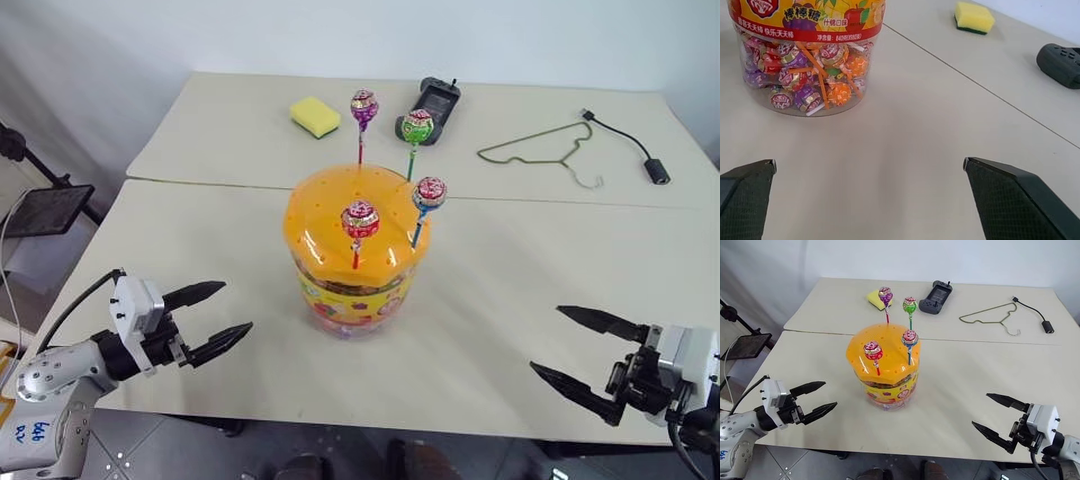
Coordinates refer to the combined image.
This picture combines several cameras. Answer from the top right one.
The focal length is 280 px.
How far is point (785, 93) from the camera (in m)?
0.240
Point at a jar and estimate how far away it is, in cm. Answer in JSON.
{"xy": [807, 46], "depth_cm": 21.4}
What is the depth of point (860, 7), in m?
0.201
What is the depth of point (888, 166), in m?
0.224
